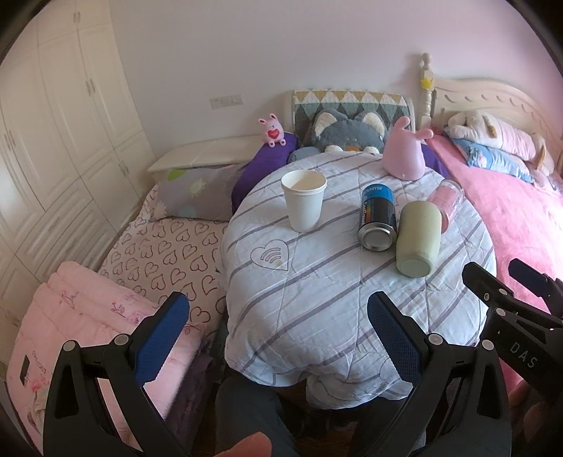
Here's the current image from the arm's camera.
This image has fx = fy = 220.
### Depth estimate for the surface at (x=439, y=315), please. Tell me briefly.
I'd estimate 22.3 centimeters.

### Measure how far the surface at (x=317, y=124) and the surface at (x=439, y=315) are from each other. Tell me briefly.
I get 102.8 centimeters.

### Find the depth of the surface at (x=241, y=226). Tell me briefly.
About 41.6 centimeters from the camera.

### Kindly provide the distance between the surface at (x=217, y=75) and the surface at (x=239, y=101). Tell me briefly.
~25.9 centimeters

